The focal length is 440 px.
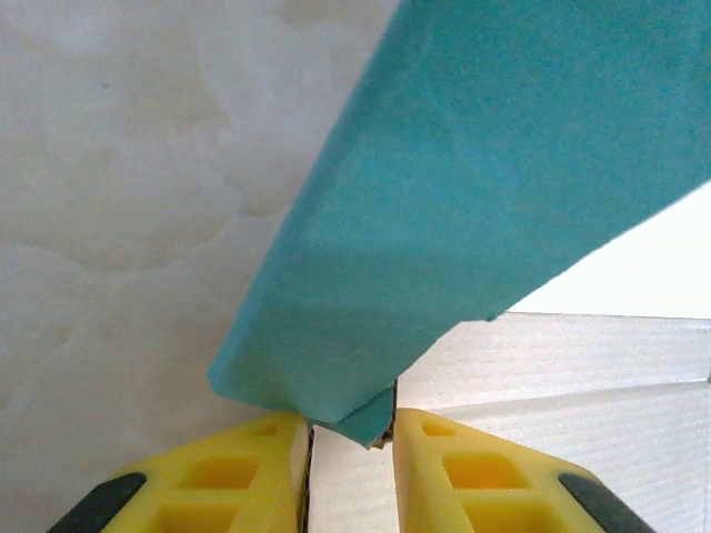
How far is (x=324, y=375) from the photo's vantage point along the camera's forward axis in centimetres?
7.8

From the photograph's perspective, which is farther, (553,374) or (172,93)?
(553,374)

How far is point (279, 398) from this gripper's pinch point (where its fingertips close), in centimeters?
2.1

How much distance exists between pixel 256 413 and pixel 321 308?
4.9 cm

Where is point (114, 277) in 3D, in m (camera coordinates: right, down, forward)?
(-0.048, 0.001, 0.090)

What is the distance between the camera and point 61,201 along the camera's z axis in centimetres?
8.6

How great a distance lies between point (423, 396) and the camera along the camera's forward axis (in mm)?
123

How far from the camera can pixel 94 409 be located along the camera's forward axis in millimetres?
88

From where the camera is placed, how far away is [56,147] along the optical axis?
0.281 ft

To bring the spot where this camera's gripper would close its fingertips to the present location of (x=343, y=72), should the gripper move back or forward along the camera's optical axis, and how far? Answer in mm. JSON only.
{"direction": "forward", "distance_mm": 20}

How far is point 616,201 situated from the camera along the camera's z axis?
2.40 inches

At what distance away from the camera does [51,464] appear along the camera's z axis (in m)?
0.085

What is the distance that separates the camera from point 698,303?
18.9 centimetres

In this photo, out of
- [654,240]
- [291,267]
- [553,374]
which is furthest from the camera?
[654,240]

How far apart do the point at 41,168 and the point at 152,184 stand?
0.020 metres

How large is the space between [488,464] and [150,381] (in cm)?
6.9

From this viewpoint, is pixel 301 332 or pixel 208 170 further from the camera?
pixel 208 170

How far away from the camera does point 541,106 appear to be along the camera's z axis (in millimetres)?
51

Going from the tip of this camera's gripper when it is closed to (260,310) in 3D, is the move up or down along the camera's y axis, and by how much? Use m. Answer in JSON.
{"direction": "up", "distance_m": 0.028}

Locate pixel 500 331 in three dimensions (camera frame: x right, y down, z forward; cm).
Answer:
(4.7, 1.9, 13.5)

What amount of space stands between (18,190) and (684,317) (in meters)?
0.233

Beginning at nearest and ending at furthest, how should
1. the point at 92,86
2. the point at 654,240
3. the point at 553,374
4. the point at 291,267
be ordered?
the point at 291,267, the point at 92,86, the point at 553,374, the point at 654,240

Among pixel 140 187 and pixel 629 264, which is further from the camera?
pixel 629 264

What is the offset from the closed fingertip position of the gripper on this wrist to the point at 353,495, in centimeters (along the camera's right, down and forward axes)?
(0.1, 2.5, 2.0)

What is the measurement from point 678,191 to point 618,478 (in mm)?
145

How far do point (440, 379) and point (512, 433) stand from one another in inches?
1.40

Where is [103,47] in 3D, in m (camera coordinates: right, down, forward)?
(-0.051, -0.046, 0.090)
